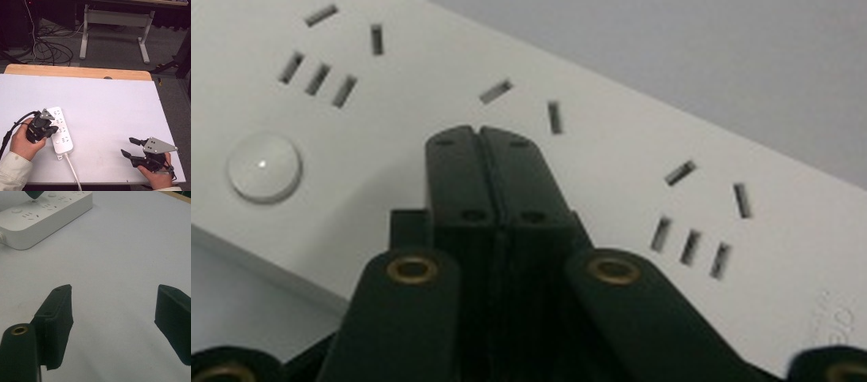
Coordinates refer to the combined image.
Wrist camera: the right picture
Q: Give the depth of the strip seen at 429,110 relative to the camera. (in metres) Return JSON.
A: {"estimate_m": 0.124}
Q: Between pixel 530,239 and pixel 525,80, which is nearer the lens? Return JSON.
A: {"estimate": "pixel 530,239"}
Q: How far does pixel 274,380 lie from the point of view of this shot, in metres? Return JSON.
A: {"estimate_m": 0.058}
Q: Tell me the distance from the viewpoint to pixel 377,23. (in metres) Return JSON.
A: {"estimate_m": 0.128}
